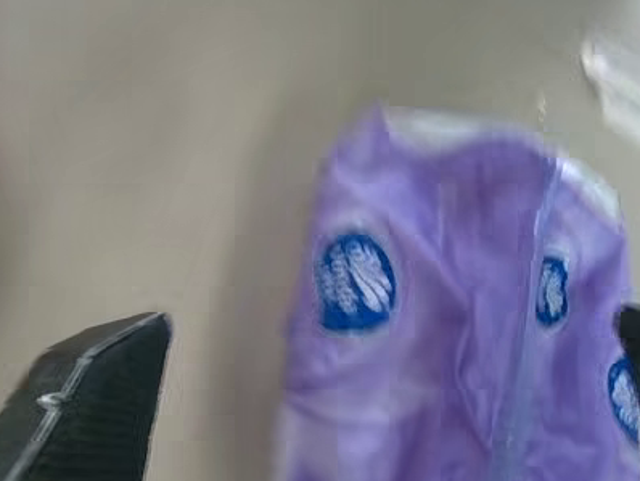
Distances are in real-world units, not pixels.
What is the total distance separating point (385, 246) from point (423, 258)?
1.0 cm

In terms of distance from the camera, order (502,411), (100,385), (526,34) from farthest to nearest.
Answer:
1. (526,34)
2. (502,411)
3. (100,385)

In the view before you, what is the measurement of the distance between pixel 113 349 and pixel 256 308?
0.313ft

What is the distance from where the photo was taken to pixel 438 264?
6.48 inches

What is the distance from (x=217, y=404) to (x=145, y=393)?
6.9 centimetres

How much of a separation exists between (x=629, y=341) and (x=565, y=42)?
24.7 cm

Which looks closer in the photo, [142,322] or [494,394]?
[142,322]

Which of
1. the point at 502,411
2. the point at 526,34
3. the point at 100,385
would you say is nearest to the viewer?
the point at 100,385

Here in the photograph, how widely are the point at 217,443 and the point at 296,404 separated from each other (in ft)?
0.068

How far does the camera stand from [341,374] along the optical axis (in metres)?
0.154

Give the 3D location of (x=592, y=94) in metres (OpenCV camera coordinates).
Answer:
(0.130, -0.069, 0.300)

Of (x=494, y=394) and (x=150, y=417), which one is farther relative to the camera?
(x=494, y=394)

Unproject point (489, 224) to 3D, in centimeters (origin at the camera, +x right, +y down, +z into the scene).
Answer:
(4.6, -0.4, 17.3)

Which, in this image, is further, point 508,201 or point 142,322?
point 508,201

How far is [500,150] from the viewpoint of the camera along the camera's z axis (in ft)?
0.582

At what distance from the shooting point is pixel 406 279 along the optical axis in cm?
16.3

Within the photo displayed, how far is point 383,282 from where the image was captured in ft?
0.529

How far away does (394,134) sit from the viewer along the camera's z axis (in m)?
0.182

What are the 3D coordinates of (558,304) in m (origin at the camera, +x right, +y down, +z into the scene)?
(0.066, 0.018, 0.173)

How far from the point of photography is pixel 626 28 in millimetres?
344

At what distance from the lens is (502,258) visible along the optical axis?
0.167m

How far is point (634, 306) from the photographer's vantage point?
0.098 m
